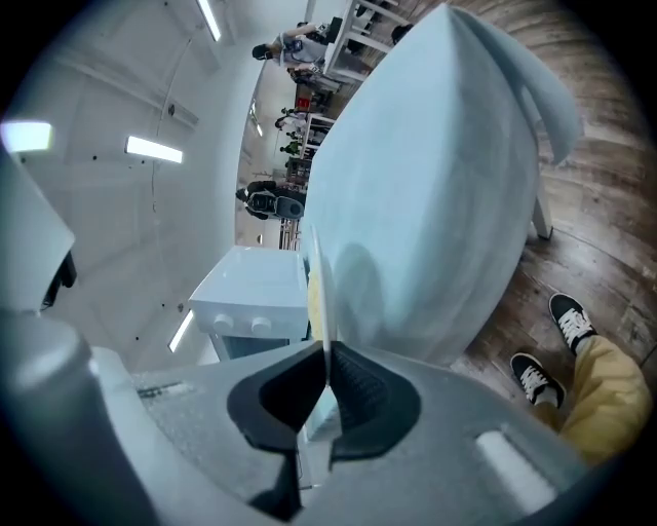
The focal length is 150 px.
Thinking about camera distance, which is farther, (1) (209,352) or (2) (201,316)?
(1) (209,352)

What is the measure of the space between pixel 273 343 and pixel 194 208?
13.810 feet

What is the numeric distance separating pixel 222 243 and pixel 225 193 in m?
1.22

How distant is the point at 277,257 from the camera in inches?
18.60

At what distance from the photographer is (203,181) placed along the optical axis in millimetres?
2710

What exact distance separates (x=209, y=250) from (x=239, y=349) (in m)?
4.09

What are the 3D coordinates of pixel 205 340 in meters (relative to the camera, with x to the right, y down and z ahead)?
(-3.196, 1.954, 3.092)

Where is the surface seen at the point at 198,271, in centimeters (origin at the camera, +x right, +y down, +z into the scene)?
(-351.9, 20.1, 339.6)

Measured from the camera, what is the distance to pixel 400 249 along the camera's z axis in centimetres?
9.8

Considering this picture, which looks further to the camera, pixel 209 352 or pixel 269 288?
pixel 209 352

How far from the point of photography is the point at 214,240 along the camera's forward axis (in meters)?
3.28

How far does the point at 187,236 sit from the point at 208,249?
647 mm

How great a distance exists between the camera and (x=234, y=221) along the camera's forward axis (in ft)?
10.76

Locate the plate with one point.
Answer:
(327, 307)

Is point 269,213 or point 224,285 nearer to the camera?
point 224,285

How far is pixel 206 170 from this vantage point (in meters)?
2.64

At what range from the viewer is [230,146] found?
8.552 feet

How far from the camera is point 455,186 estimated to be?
6.5 cm
